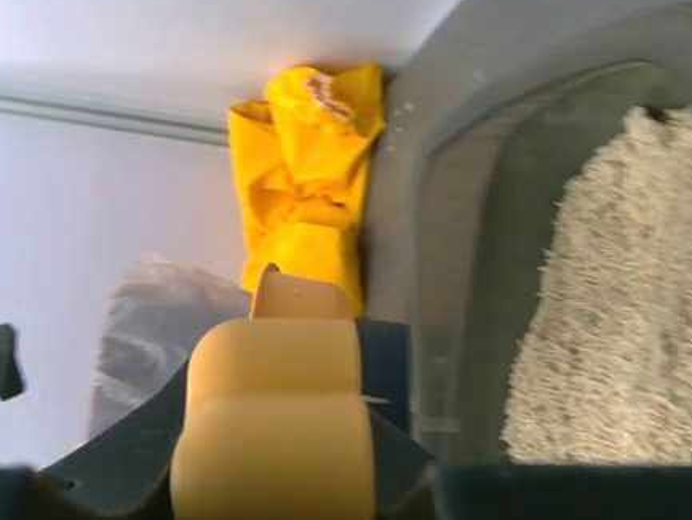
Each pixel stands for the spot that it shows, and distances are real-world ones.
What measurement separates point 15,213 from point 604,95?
34.16 inches

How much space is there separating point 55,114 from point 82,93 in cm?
6.5

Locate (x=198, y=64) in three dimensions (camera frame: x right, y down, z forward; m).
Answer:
(-0.183, -0.242, 0.845)

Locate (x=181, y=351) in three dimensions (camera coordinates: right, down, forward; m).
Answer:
(-0.099, 0.055, 0.405)

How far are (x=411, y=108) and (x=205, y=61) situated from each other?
0.276 meters

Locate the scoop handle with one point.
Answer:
(272, 469)

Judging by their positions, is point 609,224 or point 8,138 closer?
point 609,224

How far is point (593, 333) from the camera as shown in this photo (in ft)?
1.164

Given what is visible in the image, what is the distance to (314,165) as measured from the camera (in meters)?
0.863

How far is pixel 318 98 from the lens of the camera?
781mm

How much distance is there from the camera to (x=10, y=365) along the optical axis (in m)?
0.513

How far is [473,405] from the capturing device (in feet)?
1.258

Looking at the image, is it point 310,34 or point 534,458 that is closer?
point 534,458

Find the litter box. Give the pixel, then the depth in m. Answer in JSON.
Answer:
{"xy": [491, 247], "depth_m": 0.387}

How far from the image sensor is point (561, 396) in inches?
14.28

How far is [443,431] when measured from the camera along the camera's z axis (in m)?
0.372

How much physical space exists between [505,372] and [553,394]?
30mm

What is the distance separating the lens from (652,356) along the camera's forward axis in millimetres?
311

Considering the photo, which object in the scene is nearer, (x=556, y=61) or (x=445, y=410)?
(x=556, y=61)
